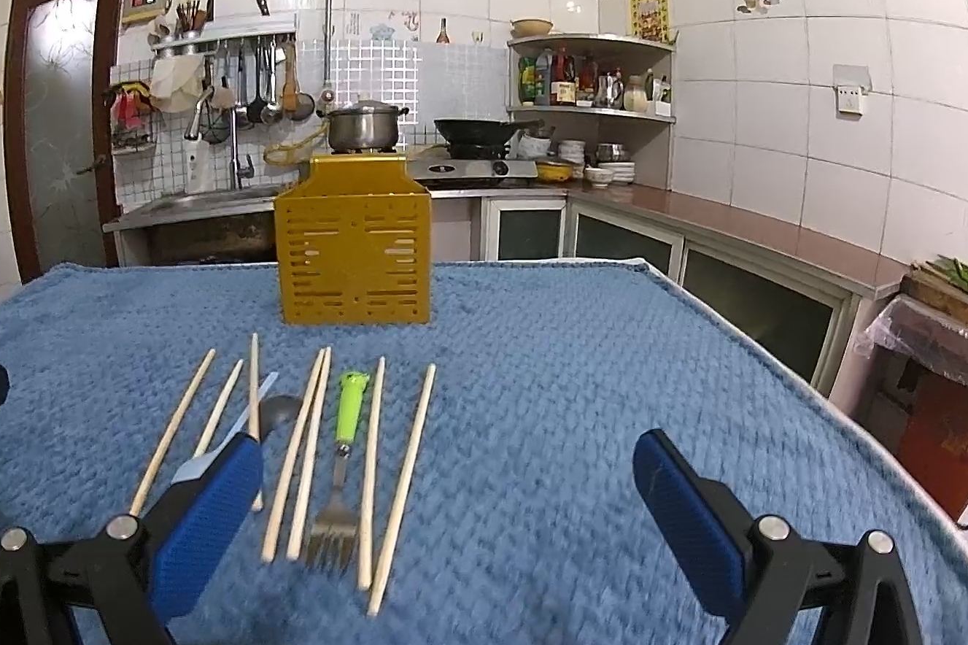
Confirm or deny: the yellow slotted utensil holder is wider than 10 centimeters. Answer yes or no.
Yes.
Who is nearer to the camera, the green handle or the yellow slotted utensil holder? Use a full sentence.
Between the green handle and the yellow slotted utensil holder, the lens is nearest to the green handle.
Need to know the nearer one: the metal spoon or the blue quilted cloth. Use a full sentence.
From the camera's viewpoint, the closer of the metal spoon and the blue quilted cloth is the metal spoon.
